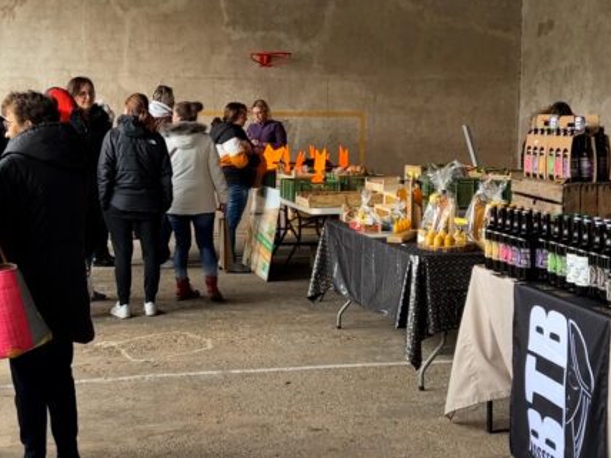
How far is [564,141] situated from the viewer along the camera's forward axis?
5.13 m

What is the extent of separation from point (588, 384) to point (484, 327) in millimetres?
948

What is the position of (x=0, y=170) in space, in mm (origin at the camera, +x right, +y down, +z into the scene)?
(-1139, -219, 3407)

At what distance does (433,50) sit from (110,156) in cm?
624

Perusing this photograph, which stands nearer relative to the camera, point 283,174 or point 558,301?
point 558,301

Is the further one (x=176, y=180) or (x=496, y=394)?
(x=176, y=180)

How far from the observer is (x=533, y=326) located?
3.68m

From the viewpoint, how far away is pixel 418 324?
4.93 meters

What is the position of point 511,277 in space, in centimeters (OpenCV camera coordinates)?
(89, 21, 399)

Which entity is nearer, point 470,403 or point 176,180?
point 470,403

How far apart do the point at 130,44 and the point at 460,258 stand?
694 cm

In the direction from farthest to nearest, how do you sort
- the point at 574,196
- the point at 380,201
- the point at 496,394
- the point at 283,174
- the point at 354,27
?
1. the point at 354,27
2. the point at 283,174
3. the point at 380,201
4. the point at 574,196
5. the point at 496,394

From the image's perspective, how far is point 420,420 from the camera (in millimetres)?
4529

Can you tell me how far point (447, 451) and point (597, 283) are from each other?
45.6 inches

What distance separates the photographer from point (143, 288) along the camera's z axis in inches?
296

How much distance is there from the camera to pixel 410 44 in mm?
11640

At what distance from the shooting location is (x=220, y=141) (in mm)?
8578

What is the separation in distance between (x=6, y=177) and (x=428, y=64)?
8984mm

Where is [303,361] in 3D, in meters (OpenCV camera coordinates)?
(-0.01, 0.80, 5.60)

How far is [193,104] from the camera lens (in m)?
7.64

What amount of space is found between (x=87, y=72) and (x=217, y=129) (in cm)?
281

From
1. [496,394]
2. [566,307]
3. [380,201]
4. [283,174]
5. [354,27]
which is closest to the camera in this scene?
[566,307]

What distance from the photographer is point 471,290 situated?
4326 millimetres
